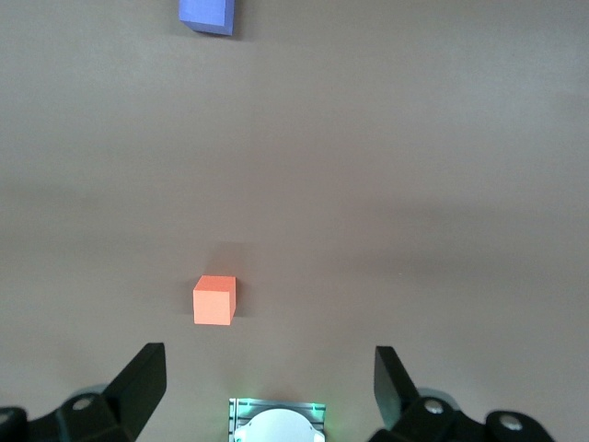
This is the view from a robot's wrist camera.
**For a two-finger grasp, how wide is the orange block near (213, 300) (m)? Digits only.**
0.072

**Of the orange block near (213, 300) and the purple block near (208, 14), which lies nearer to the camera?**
purple block

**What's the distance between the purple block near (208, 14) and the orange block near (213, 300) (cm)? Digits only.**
42.1

